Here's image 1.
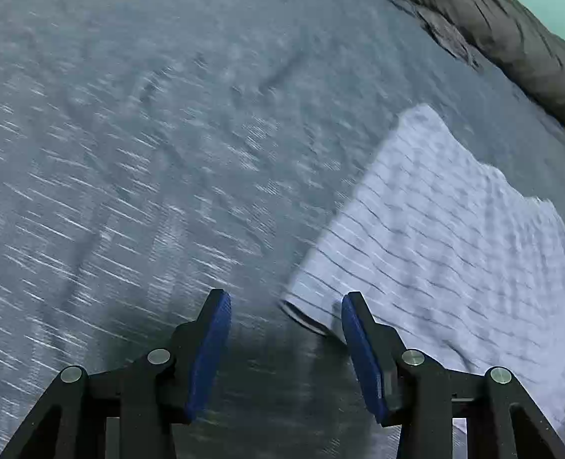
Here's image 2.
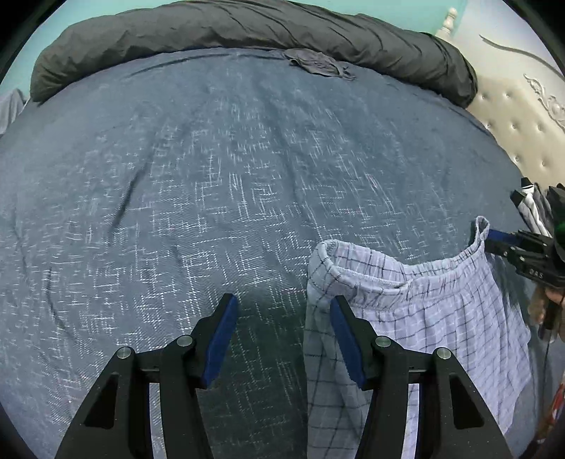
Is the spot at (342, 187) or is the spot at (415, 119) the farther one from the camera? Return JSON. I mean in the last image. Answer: {"result": "spot at (415, 119)"}
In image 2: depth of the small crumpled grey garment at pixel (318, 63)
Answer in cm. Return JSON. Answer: {"result_cm": 40.1}
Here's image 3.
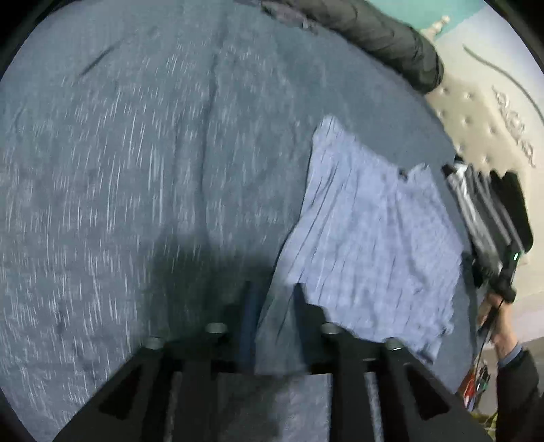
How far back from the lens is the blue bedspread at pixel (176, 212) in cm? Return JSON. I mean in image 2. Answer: {"result_cm": 14.9}
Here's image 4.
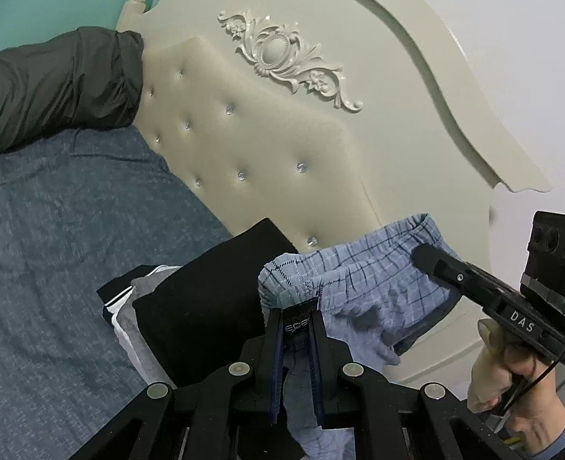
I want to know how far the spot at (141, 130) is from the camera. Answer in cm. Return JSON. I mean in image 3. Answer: {"result_cm": 13.8}
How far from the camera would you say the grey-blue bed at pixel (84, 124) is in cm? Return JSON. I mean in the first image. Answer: {"result_cm": 13.3}
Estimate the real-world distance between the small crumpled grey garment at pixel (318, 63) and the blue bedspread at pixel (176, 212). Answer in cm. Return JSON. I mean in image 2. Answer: {"result_cm": 51.1}
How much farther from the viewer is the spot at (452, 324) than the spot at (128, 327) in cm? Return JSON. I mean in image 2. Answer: {"result_cm": 3.5}
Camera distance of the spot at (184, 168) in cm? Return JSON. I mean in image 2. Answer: {"result_cm": 17.1}
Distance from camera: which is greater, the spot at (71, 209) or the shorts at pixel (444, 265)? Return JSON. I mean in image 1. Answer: {"result": "shorts at pixel (444, 265)"}
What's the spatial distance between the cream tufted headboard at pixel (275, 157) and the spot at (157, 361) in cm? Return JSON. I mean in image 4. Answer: {"result_cm": 37.6}
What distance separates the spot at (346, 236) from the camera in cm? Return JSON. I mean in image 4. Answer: {"result_cm": 45.4}
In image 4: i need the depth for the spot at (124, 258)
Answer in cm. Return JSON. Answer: {"result_cm": 44.3}
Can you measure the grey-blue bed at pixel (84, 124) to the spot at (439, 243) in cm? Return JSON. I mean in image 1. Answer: {"result_cm": 22.3}
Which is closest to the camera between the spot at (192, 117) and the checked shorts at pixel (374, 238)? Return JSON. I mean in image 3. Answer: {"result": "spot at (192, 117)"}
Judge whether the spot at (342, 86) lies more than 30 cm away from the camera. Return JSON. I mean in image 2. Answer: {"result": true}
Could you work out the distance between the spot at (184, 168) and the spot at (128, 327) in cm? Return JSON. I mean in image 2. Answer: {"result_cm": 13.5}
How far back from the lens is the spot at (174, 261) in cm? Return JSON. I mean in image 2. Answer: {"result_cm": 13.1}
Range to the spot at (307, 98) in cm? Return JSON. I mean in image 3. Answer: {"result_cm": 25.4}
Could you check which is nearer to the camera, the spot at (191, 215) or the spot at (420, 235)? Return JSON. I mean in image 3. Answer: {"result": "spot at (191, 215)"}
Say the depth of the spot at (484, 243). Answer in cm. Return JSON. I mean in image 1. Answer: {"result_cm": 21.7}
